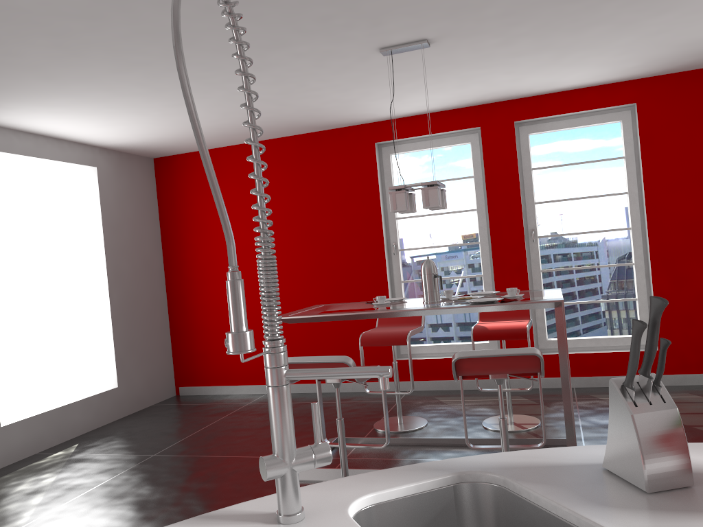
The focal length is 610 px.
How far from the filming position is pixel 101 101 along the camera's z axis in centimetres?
437

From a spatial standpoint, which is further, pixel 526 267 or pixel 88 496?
pixel 526 267

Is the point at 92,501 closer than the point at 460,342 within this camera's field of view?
Yes

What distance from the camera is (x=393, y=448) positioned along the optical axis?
4.15 meters

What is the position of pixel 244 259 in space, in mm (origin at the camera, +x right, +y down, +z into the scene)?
(-1111, -39, 6333)

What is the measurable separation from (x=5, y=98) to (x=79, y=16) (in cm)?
154

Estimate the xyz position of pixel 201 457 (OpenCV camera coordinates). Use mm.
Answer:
(-1071, 1385, 4349)

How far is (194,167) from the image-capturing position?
648 cm

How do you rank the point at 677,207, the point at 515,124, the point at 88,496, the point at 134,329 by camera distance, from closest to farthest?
the point at 88,496
the point at 677,207
the point at 515,124
the point at 134,329

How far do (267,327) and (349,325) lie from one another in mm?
4996

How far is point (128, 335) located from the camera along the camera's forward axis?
6.00 metres

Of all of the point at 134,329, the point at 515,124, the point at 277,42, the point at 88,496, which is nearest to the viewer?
the point at 277,42

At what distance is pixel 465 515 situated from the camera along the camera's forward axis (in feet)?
3.91

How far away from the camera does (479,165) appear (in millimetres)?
5663

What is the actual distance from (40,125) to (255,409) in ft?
9.95

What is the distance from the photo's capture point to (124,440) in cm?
498

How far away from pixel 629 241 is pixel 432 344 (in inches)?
78.7

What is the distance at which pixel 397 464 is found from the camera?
3.82 metres

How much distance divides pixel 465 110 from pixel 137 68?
118 inches

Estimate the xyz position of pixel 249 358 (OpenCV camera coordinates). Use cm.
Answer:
(-16, 15, 96)

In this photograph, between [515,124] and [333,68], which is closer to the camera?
[333,68]

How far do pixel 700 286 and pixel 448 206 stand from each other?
87.7 inches

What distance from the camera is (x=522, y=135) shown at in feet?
18.2
